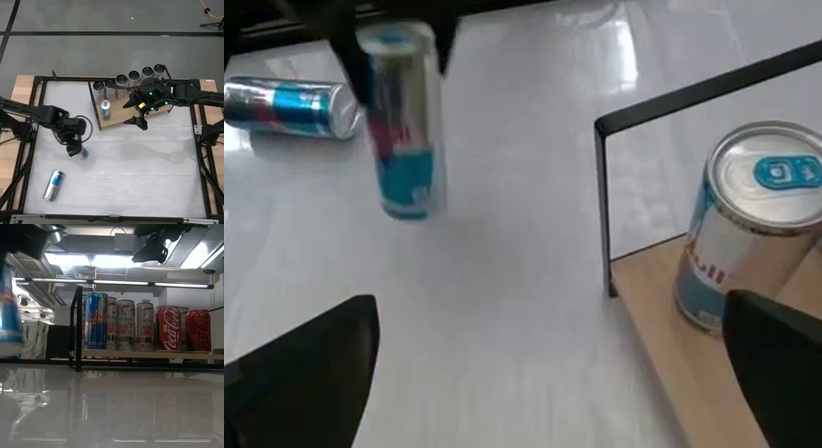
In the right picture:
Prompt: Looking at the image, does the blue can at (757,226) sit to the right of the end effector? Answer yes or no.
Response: Yes.

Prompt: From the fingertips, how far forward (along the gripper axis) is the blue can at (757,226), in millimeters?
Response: 86 millimeters.

